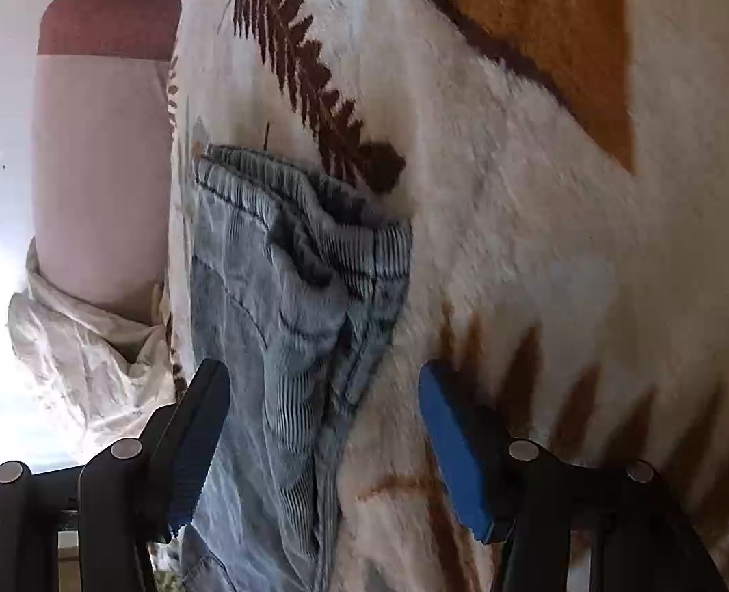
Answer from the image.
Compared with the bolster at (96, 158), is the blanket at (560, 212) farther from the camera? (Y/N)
N.

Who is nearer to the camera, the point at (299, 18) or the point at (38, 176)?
point at (299, 18)

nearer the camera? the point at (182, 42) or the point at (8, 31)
point at (182, 42)

